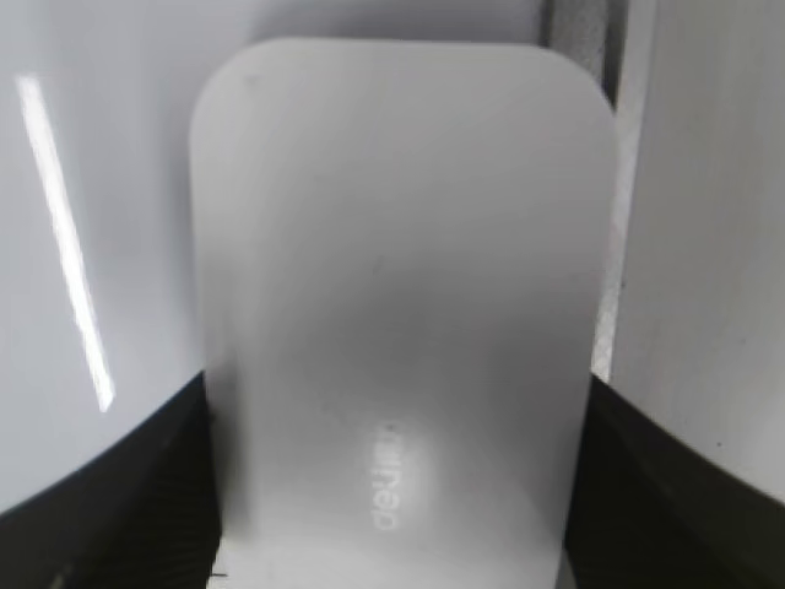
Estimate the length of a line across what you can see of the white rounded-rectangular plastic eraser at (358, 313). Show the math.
Physical size ≈ 5.9 cm
Edges: (201, 313), (596, 313)
Size in pixels = 596 - 201 = 395 px
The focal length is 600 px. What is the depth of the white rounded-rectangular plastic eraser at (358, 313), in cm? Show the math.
Distance = focal length · physical size / size in pixels = 600 · 5.9 / 395 = 9.0 cm
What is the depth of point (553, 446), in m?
0.096
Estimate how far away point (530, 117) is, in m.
0.081
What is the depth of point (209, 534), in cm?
9.9
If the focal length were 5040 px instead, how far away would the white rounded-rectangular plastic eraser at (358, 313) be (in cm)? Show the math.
Distance = focal length · physical size / size in pixels = 5040 · 5.9 / 395 = 75.3 cm
